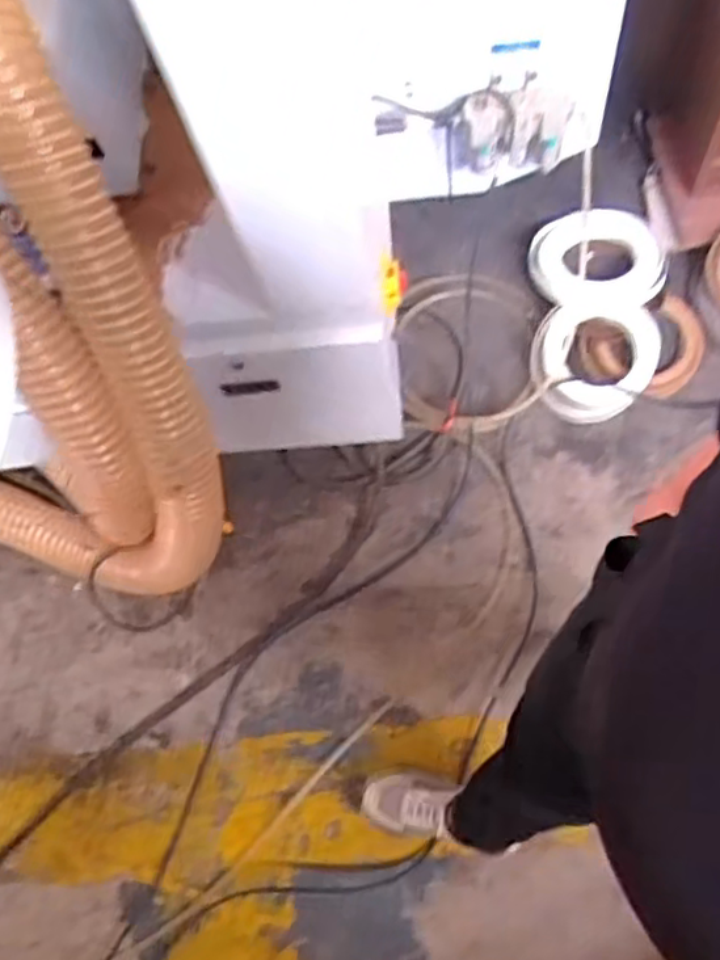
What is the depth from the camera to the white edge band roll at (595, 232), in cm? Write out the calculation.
Edge pixels: (527, 257), (666, 257)
Actual size across the line of sight ≈ 29.7 cm
Size in the image = 666 - 527 = 139 px
Focal length ≈ 830 px
Depth = focal length · actual size / size in the image = 830 · 29.7 / 139 = 177.3 cm
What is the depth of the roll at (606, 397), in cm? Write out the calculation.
Edge pixels: (529, 362), (659, 362)
Actual size across the line of sight ≈ 26.7 cm
Size in the image = 659 - 529 = 130 px
Depth = focal length · actual size / size in the image = 830 · 26.7 / 130 = 170.5 cm
